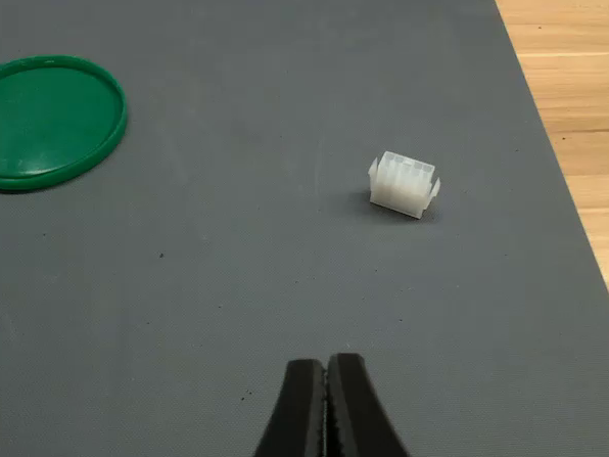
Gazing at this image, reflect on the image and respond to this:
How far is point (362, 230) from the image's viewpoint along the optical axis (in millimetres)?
276

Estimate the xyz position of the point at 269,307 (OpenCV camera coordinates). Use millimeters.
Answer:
(-14, 32, 252)

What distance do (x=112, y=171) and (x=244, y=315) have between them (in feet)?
0.331

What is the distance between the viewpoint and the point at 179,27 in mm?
357

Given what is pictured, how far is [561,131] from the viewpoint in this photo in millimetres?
314

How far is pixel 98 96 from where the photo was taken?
31.7 cm

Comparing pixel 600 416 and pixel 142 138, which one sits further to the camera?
pixel 142 138

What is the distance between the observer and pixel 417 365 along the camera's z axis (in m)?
0.238

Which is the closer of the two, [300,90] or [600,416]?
[600,416]

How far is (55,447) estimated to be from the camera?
21.8cm

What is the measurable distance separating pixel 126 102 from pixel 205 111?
0.041m

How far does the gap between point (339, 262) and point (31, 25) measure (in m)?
0.234

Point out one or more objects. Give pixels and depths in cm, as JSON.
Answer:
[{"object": "white terminal", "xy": [404, 186], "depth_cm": 27.1}, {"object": "green lid", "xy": [41, 121], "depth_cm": 30.6}]

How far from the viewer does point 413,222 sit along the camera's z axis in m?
0.279

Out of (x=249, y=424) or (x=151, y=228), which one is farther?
(x=151, y=228)

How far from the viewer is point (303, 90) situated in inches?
12.95

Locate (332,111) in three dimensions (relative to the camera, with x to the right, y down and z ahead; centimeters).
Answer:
(1.4, -6.0, 32.0)

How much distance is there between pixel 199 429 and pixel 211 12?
24.5 centimetres
